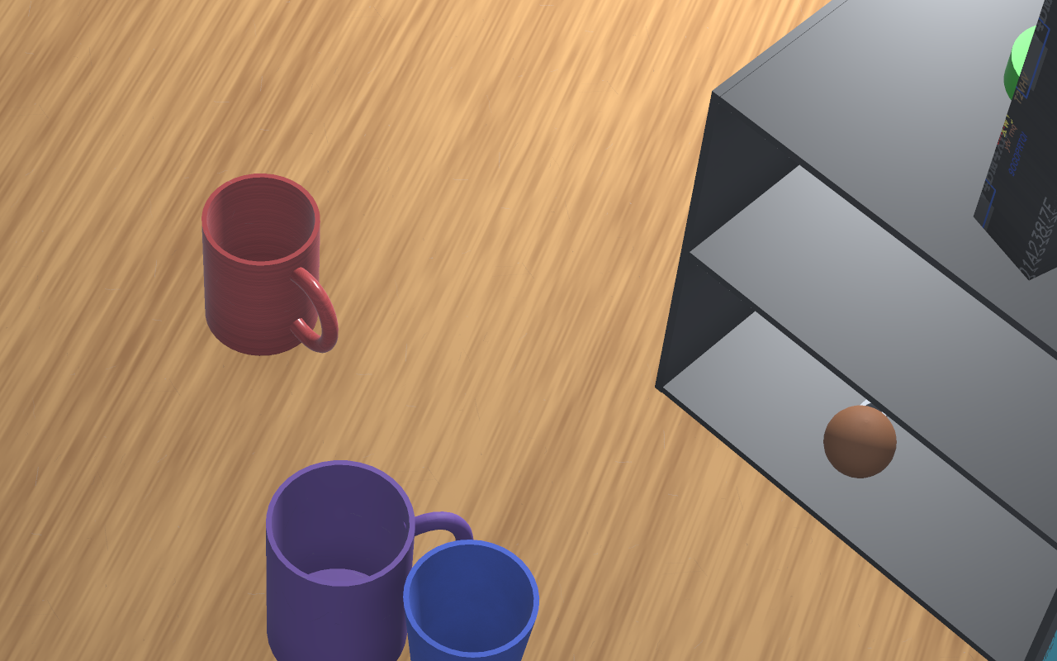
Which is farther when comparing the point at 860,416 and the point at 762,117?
the point at 860,416

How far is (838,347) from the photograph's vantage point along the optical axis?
4.859 feet

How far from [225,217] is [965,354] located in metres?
0.445

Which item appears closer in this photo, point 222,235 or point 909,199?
point 909,199

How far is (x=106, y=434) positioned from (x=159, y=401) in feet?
0.127

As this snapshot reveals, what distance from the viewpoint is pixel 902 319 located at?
58.89 inches

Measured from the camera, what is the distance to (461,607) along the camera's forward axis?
4.800 ft

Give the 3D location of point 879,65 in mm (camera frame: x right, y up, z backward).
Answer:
(187, 141, -1429)

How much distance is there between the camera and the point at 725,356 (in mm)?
1636

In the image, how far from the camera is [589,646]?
59.63 inches

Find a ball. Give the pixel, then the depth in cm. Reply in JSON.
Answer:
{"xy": [860, 441], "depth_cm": 155.8}

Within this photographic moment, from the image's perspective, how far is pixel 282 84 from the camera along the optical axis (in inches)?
68.79

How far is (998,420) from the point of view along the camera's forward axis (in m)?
1.459

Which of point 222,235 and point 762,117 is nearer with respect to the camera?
point 762,117

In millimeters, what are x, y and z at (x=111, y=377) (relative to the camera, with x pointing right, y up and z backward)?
(-249, -28, -1600)

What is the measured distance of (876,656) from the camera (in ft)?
5.002

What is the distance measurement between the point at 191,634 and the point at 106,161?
0.349 m

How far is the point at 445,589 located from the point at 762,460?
243mm
